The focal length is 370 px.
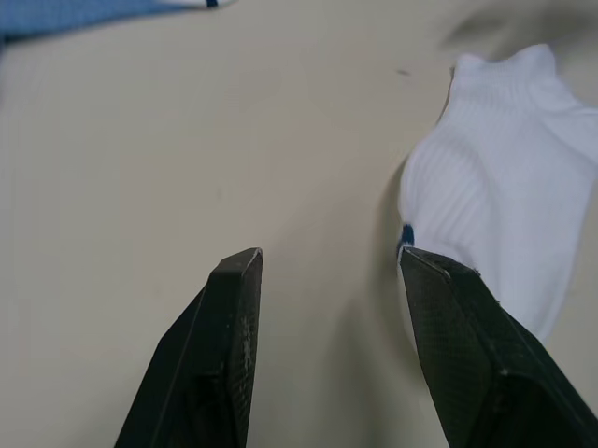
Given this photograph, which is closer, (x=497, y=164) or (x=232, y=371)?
(x=232, y=371)

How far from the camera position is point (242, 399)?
6.8 centimetres

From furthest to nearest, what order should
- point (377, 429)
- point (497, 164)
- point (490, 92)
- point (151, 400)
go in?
point (490, 92) → point (497, 164) → point (377, 429) → point (151, 400)

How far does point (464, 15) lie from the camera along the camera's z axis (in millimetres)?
281

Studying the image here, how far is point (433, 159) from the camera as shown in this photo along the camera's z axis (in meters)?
0.146

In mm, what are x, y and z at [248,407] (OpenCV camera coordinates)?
(-10, 38, 76)

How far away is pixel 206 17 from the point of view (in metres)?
0.237

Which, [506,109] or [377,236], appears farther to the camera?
[506,109]

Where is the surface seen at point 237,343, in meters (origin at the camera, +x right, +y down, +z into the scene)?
(-0.010, 0.021, 0.064)

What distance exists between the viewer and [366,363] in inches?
4.48

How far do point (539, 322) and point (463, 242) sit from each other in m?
0.042

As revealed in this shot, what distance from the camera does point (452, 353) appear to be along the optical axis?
68 mm

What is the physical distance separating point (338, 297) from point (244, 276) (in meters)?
0.059

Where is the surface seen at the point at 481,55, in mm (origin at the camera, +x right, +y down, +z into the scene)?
(123, -112, 245)

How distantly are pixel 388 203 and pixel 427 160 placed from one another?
0.024m

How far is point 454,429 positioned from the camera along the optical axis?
6.8 cm

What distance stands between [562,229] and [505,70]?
12.8 cm

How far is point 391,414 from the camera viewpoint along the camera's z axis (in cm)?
10.5

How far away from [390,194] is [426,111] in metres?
0.068

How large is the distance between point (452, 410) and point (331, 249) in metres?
0.076

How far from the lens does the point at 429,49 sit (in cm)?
24.2

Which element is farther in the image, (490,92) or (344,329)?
(490,92)

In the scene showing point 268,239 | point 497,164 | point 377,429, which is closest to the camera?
point 377,429
